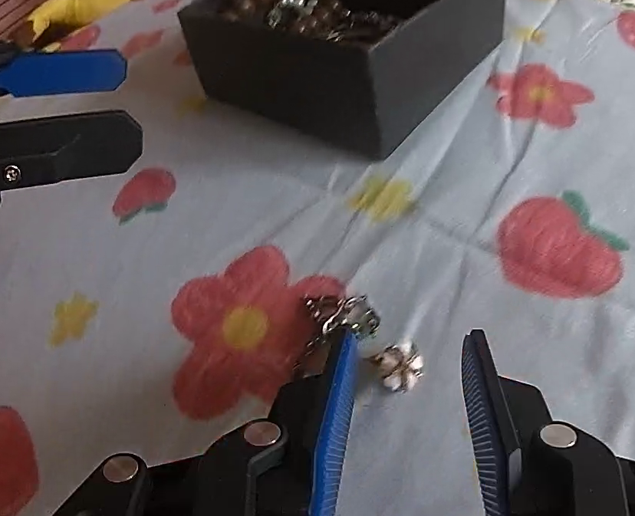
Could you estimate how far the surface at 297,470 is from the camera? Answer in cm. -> approx. 7.7 cm
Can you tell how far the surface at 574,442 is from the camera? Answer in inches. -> approx. 2.7 in
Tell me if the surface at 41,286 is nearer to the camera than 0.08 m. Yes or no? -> no
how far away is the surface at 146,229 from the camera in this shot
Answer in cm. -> approx. 20.4 cm
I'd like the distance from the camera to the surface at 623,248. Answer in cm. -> approx. 14.9 cm
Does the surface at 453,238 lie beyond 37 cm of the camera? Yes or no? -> no
